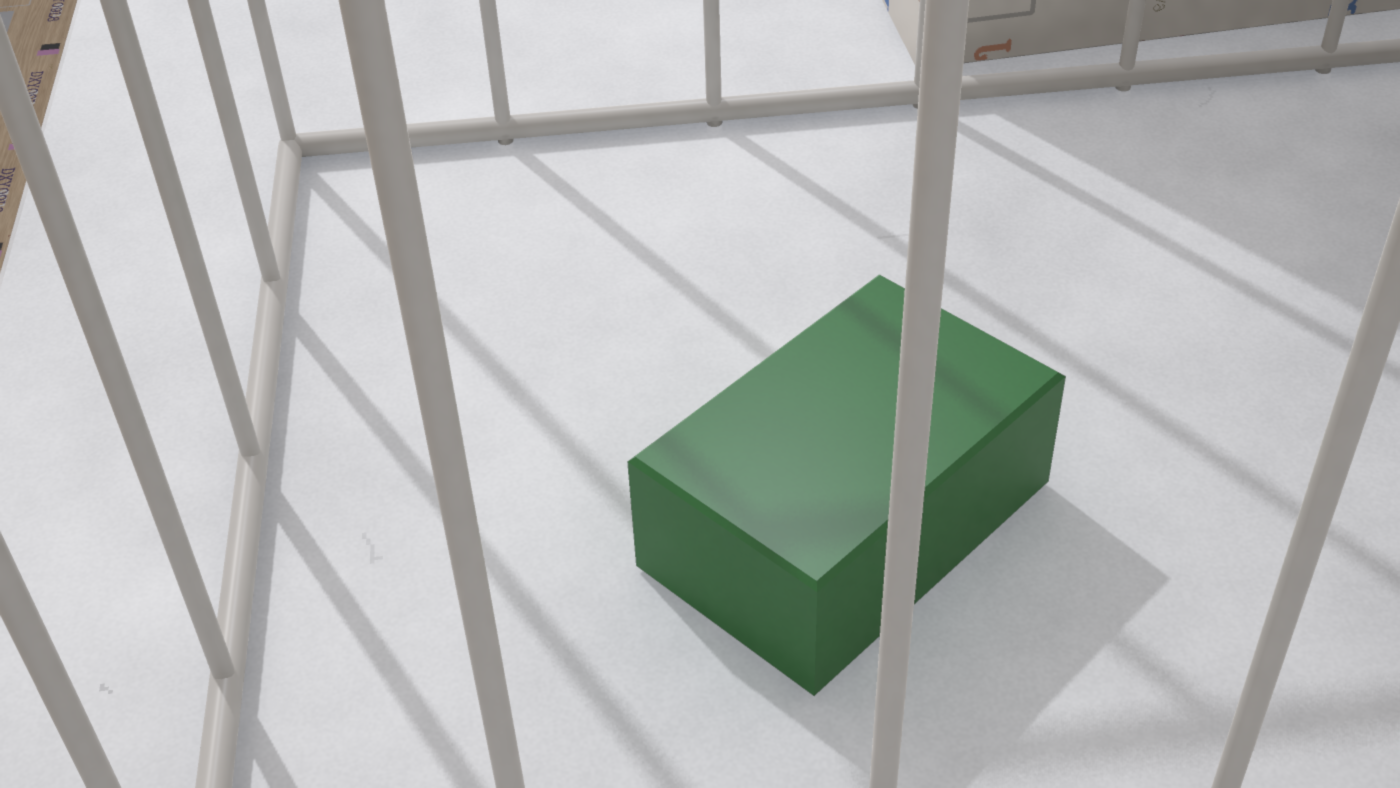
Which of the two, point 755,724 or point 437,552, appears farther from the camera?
point 437,552

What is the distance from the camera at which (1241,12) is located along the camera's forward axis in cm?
38.2

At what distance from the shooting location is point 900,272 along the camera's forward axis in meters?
0.326

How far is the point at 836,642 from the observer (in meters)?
0.249

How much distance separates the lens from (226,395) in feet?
0.905

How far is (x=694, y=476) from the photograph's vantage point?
0.251 meters

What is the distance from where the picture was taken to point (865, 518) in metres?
0.244

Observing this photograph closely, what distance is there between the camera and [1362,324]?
162 millimetres

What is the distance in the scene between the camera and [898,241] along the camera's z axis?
0.333 meters

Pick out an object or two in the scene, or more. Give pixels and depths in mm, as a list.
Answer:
- block (816, 480): 250 mm

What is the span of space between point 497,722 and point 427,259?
66 mm

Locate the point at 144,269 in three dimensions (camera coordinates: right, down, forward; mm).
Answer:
(-111, -25, 333)

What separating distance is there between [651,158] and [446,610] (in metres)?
0.126

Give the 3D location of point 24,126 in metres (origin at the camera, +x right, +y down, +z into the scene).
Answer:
(-0.074, -0.029, 0.183)

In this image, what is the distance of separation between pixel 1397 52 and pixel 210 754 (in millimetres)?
288

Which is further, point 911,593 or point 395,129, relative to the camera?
point 911,593

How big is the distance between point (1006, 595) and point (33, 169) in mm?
157
